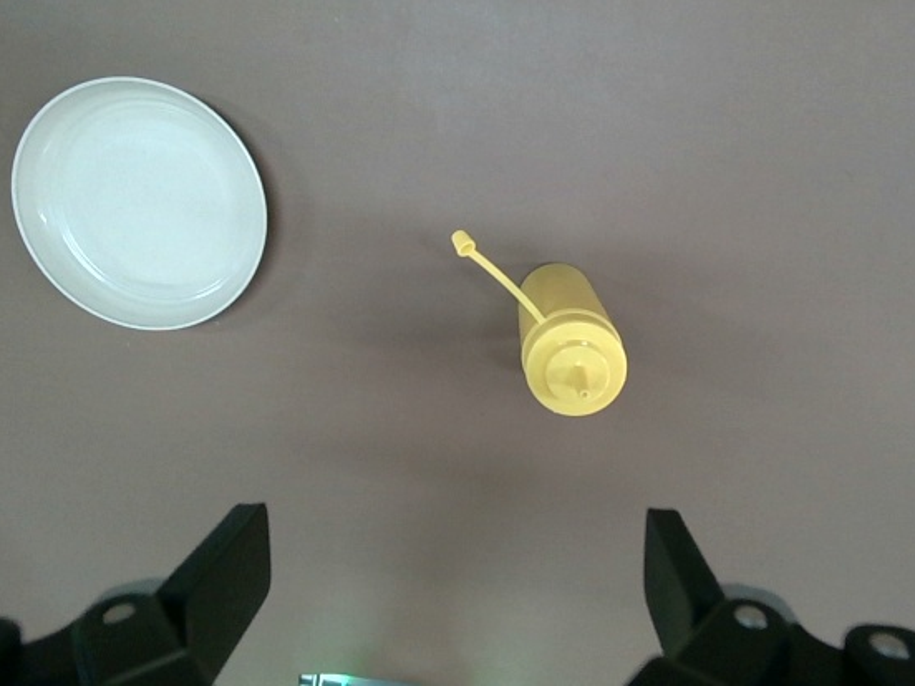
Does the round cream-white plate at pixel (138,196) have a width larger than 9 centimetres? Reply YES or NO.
YES

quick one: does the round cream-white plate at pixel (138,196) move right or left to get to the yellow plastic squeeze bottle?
right

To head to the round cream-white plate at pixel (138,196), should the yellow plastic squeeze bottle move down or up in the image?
up

